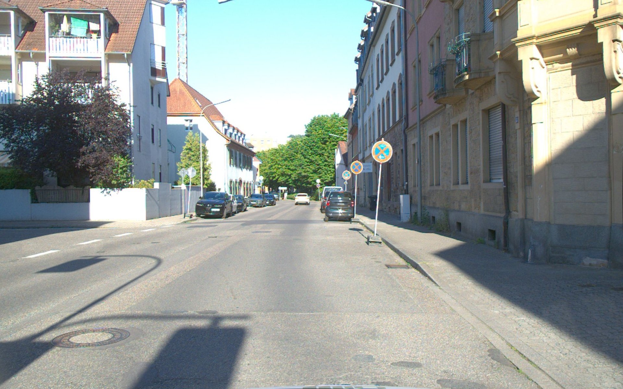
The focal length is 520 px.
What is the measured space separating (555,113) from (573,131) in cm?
47

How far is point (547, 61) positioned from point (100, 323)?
8805 millimetres

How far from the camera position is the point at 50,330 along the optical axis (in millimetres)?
6824

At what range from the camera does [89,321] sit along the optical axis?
7.23m

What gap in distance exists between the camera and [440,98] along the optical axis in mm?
15480

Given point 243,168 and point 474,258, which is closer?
point 474,258

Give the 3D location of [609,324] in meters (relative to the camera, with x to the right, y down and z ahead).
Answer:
(3.50, 1.52, 6.25)

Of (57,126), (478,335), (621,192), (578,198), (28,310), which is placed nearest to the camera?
(478,335)

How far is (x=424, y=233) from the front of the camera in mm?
16992

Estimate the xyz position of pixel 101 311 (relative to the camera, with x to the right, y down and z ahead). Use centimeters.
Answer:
(-318, 169, 775)

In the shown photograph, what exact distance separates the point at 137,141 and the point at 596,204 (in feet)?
95.3

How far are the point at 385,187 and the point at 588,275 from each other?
25.0 m

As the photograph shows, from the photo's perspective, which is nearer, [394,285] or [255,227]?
[394,285]

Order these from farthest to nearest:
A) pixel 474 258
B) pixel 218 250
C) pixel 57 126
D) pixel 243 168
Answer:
pixel 243 168, pixel 57 126, pixel 218 250, pixel 474 258

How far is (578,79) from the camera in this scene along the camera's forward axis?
9618 millimetres

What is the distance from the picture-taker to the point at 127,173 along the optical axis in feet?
92.8

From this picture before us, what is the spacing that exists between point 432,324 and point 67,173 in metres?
25.9

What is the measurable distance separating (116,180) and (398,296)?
22.4 metres

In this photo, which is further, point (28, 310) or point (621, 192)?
point (621, 192)

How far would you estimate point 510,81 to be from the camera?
10.9 m

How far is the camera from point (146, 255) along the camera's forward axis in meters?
14.2

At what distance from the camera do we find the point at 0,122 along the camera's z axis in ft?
86.0

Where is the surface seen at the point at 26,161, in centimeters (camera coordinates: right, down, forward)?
(-1448, -143, 2615)
